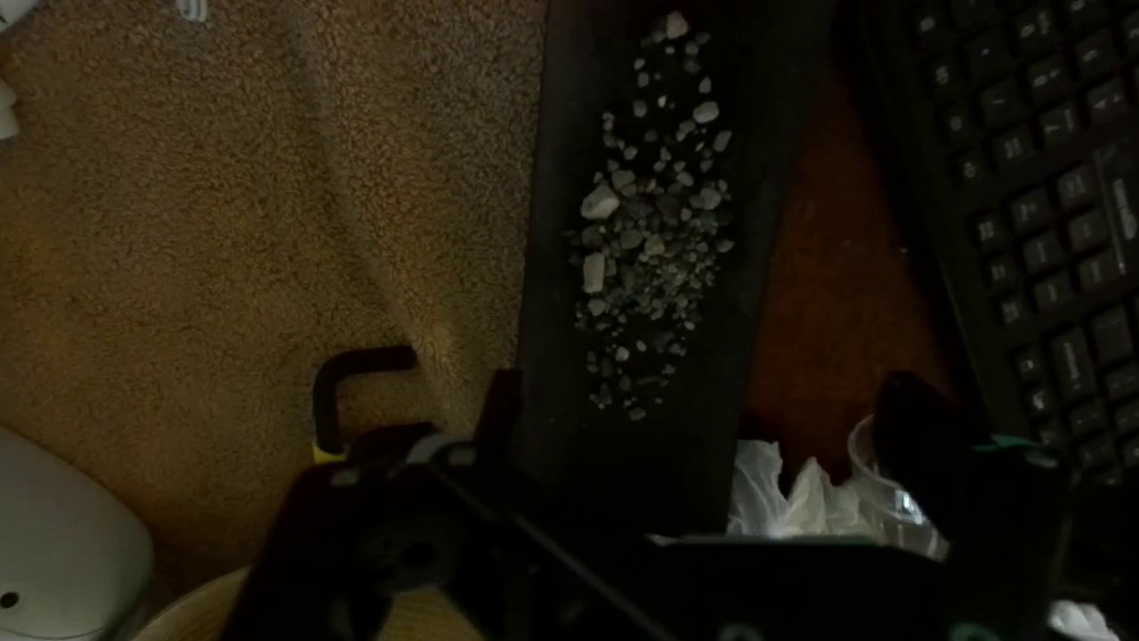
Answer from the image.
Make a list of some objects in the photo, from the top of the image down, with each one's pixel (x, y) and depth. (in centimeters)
black keyboard: [1011, 128], 25.0 cm
brown towel: [195, 218], 27.9 cm
black tray: [670, 471], 29.4 cm
clear plastic cup: [894, 518], 29.0 cm
white plastic device: [76, 563], 27.4 cm

